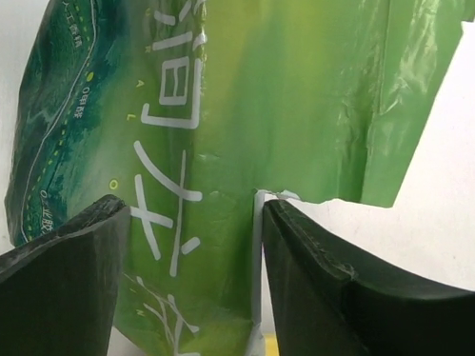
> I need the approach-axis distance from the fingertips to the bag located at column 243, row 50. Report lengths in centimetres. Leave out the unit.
2.6
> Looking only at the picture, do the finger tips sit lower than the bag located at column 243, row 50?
Yes
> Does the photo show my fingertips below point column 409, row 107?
Yes
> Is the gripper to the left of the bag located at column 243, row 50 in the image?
Yes
